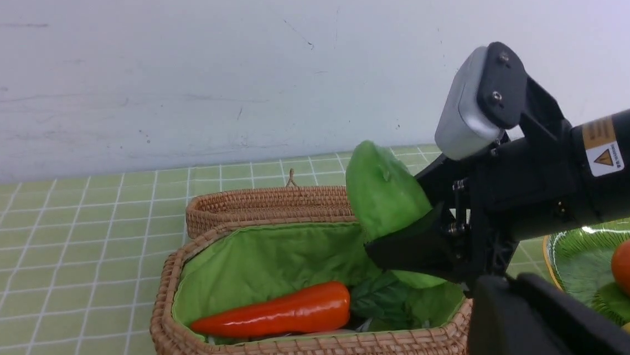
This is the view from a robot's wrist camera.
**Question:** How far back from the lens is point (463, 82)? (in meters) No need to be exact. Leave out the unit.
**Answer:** 0.25

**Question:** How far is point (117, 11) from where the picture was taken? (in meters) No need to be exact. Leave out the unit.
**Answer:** 0.62

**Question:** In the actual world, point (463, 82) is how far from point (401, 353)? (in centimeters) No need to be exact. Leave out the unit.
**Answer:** 21

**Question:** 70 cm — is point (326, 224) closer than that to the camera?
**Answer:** yes

